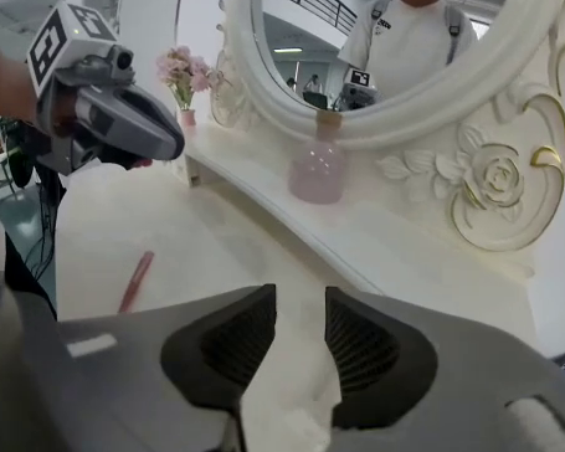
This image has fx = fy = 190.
The depth gap between the round pink bottle at 319,173 and the farther point 246,135 is 16.5 centimetres.
With point 433,277 set to zero depth, point 189,276 sits at 9.8 centimetres.
Of the two, point 406,219 and point 137,103, the one nearest the camera is point 137,103.
Along the camera's viewing axis, point 368,119 is 18.0 centimetres out.
Point 448,124 is at a depth of 12.9 centimetres.
The 3D distance between point 448,124 and the round pink bottle at 319,173 comes to 15.0 centimetres.
